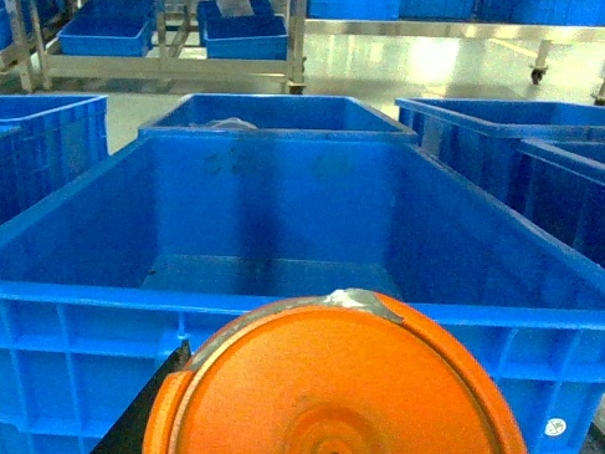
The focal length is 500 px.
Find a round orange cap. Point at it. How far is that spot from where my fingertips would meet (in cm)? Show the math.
Where the fingertips would meet: pixel (280, 363), depth ≈ 10.1 cm
Round orange cap: pixel (339, 440), depth ≈ 6.1 cm
Forward = object depth - fingertip depth = 6.1 - 10.1 = -4.0 cm
Right of the fingertips ≈ 0.4 cm
Down from the fingertips ≈ 0.0 cm
Distance = sqrt(forward^2 + right^2 + down^2) = sqrt((-4.0)^2 + 0.4^2 + 0.0^2) = 4.0 cm
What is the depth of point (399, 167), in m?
0.590
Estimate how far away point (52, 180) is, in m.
0.788
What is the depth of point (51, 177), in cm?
78.4
